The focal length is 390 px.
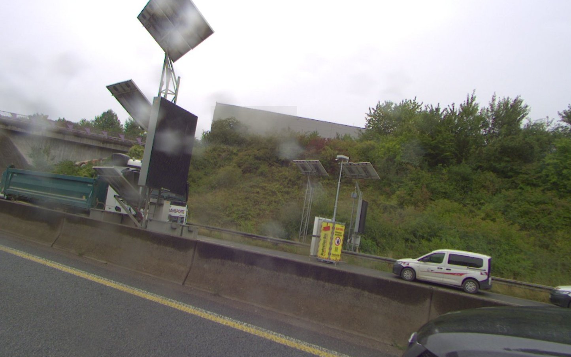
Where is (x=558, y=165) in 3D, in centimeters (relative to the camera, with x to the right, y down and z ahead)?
(1953, -86, 2942)

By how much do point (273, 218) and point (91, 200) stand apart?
1688cm

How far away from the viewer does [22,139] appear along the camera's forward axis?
163 ft

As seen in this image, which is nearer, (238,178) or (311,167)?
(311,167)

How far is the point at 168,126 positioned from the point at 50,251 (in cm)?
372

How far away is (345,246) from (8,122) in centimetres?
4649

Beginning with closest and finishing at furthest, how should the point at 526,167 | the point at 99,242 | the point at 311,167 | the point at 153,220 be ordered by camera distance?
1. the point at 99,242
2. the point at 153,220
3. the point at 311,167
4. the point at 526,167

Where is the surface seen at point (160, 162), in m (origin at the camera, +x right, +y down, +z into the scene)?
(-2.95, -0.36, 9.09)

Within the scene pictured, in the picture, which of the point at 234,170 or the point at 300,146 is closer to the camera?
the point at 234,170

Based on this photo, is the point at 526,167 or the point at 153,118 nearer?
the point at 153,118

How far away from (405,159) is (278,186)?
12.0m

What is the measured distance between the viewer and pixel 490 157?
32.3 m

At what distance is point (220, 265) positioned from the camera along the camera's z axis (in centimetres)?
663

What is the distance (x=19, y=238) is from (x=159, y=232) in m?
4.29

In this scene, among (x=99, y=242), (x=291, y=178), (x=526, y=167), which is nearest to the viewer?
(x=99, y=242)

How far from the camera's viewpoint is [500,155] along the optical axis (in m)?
32.2

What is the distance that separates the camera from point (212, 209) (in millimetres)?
35644

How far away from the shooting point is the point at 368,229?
28.1m

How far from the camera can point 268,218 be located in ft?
110

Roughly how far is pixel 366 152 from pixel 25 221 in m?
34.9

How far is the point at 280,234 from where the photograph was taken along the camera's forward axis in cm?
2801

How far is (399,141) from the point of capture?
37273 millimetres

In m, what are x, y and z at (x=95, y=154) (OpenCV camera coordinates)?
(-25.64, -3.08, 51.23)
